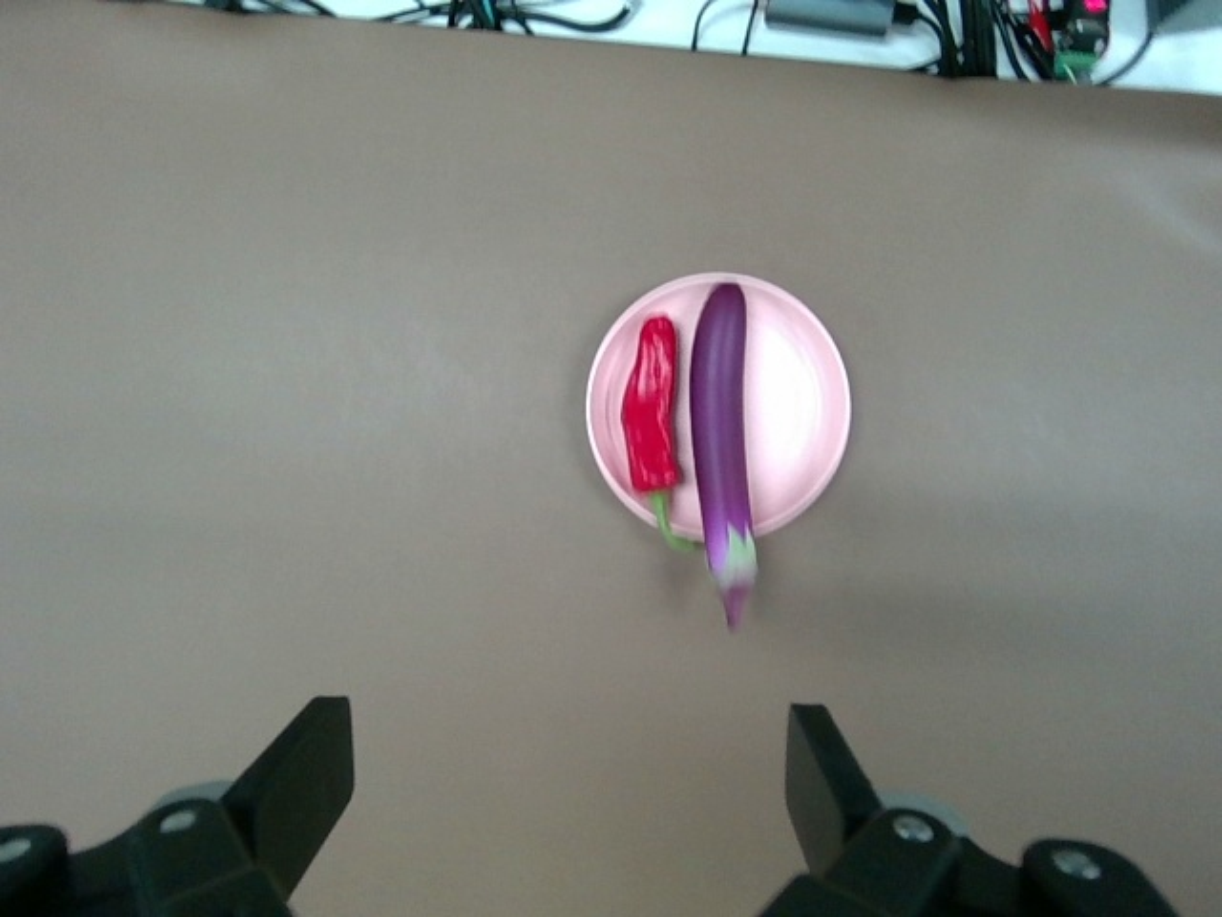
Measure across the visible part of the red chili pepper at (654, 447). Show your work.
Real size ~ 15.4 cm
Edge pixels: (645, 324), (660, 528)
Size in pixels = sqrt((660 - 645)**2 + (528 - 324)**2) = 205 px
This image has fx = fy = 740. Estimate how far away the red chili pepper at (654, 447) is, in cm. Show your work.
Depth = focal length * real size / size in pixels = 740 * 15.4 / 205 = 55.6 cm
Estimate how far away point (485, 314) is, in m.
0.59
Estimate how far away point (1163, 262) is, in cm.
56.6
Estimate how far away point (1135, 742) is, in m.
0.58
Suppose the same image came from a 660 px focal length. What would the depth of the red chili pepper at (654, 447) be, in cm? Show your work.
Depth = focal length * real size / size in pixels = 660 * 15.4 / 205 = 49.6 cm
